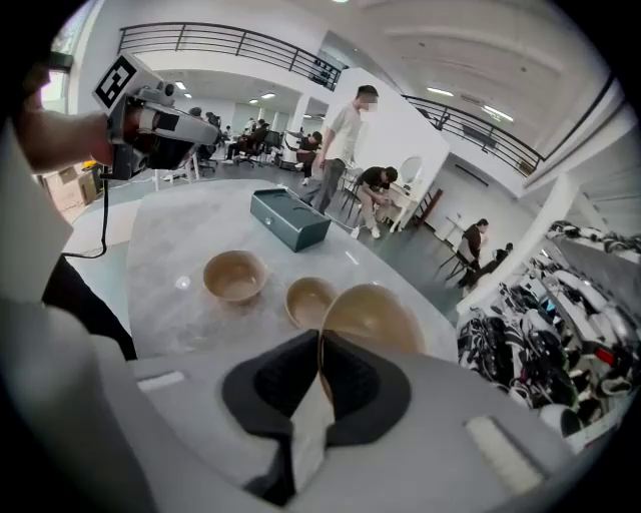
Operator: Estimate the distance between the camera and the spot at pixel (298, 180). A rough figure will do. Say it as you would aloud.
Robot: twelve feet
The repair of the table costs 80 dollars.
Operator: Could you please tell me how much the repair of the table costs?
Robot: The repair of the table costs 80 dollars.
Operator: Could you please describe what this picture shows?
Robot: A gripper is holding the edge of a bowl at a round table with two smaller bowls and a dark green box, while people sit and stand in a large white room behind it.
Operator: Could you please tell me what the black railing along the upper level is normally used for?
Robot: It is normally used to keep people from falling off the upper level.
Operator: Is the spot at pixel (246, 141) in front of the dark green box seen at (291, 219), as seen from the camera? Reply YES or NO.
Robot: NO
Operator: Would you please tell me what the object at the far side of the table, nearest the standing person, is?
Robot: It is a dark teal-green rectangular box.
